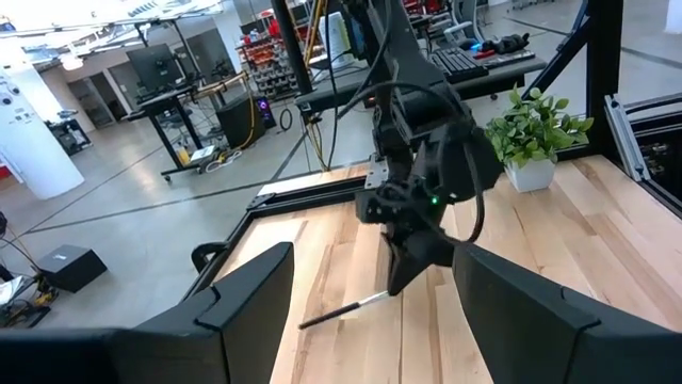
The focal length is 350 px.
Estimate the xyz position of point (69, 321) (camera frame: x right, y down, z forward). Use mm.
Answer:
(-1845, 849, 2297)

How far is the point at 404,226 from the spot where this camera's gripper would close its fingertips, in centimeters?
31.3

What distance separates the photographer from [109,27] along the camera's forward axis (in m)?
4.996

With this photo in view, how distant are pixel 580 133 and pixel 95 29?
6363 mm

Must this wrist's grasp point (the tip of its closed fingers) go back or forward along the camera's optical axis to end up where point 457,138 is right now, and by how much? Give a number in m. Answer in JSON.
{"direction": "forward", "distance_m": 0.223}

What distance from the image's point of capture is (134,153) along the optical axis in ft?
18.269

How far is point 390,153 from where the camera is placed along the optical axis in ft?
2.296

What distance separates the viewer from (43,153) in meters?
4.665

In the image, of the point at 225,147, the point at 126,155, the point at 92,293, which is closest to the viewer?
the point at 92,293

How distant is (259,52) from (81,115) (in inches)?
117.09

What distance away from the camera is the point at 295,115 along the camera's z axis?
5.355m

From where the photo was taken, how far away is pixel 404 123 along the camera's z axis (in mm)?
405

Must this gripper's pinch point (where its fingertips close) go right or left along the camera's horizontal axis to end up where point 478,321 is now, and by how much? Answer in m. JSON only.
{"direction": "right", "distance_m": 0.026}

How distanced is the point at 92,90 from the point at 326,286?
6.507 metres

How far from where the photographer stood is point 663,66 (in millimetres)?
2880

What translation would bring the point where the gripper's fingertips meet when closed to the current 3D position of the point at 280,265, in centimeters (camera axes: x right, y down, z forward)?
(-2.7, -0.1, -2.0)

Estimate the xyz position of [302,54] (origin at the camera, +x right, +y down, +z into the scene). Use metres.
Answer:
(-0.145, -0.486, 1.194)

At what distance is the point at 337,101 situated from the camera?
1.127 m

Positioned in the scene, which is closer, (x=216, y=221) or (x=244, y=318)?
(x=244, y=318)

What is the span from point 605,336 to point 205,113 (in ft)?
18.128

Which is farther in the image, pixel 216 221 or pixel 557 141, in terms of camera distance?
pixel 216 221

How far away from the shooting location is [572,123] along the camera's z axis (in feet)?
1.713

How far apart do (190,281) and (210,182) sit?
1.769 metres

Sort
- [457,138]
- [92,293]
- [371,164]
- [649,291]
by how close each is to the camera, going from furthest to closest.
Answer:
1. [92,293]
2. [371,164]
3. [649,291]
4. [457,138]

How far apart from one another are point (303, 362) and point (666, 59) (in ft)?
13.375

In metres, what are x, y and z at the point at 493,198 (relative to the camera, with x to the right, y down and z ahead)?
(0.263, 0.006, 0.605)

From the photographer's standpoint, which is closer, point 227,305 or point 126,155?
point 227,305
